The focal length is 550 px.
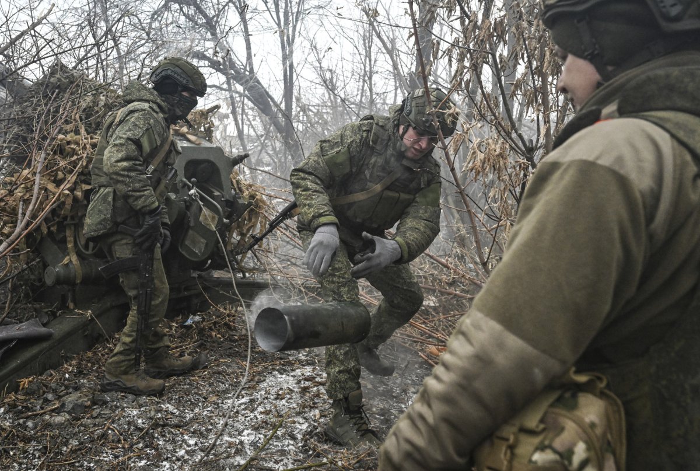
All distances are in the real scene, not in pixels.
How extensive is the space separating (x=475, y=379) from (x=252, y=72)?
1423 cm

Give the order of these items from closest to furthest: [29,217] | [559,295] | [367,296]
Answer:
[559,295] < [29,217] < [367,296]

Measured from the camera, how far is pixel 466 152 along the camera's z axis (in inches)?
486

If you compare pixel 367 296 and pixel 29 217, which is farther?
pixel 367 296

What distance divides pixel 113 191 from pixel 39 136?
4.57ft

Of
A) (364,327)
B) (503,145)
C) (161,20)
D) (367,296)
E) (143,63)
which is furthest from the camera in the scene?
(161,20)

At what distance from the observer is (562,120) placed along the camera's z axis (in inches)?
166

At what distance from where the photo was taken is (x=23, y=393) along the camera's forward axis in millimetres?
4117

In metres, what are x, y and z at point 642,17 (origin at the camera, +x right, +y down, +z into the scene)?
(0.69, -0.52, 1.31)

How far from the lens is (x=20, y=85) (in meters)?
6.25

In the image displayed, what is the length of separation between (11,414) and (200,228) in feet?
6.98

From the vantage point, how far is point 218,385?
4.61 metres

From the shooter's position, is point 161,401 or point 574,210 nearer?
point 574,210

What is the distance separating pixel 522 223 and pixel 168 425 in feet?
11.1

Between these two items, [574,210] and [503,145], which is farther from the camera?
[503,145]

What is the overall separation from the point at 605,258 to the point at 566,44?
696 mm

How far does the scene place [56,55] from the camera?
19.2ft

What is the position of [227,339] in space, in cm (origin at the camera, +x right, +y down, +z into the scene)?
(-127, 107, 573)

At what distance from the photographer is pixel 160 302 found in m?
4.43

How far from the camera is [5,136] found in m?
5.82

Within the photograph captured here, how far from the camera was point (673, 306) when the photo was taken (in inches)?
45.1

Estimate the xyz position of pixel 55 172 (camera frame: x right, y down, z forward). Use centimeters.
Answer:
(-267, -57, 501)

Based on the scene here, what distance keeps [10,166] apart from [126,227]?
8.20ft
